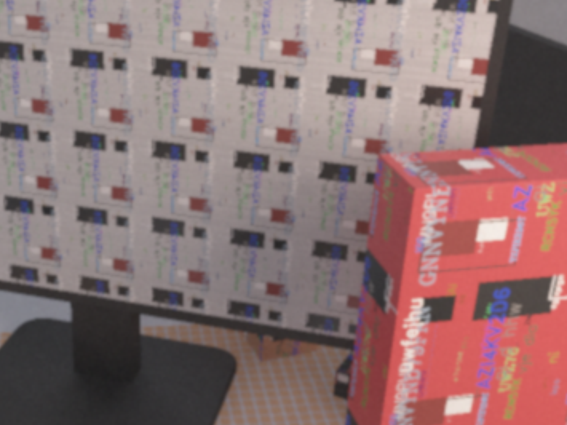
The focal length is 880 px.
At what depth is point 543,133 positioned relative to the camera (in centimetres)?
106.2

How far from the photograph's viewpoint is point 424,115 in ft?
2.01

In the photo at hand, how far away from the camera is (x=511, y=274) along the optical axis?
54.4 centimetres

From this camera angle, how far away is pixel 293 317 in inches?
27.44

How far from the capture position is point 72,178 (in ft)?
2.24

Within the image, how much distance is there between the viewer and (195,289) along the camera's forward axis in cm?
70.4

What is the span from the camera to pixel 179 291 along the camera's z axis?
0.71 meters

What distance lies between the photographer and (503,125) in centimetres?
112.8

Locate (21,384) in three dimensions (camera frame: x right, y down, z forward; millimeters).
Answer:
(-229, 150, 755)

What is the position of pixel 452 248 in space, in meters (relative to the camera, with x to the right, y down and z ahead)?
(0.098, 0.021, 0.524)

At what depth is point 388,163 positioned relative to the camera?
0.53 m

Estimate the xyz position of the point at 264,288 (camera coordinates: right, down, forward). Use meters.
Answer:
(-0.015, 0.059, 0.691)
